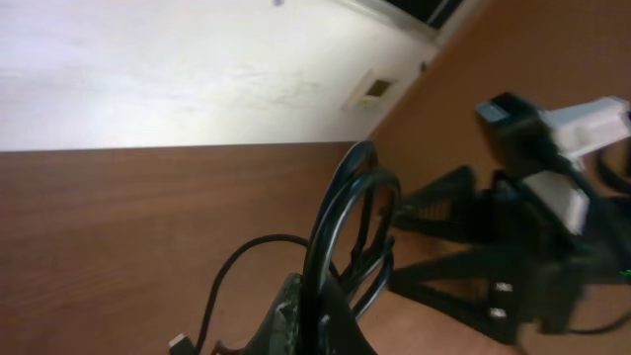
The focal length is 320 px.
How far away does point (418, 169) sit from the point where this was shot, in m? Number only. 0.992
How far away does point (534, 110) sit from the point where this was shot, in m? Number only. 0.168
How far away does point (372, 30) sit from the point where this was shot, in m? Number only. 0.681
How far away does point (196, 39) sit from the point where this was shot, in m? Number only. 0.483
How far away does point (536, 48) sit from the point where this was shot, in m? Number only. 0.753
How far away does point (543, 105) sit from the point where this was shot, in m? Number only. 0.753
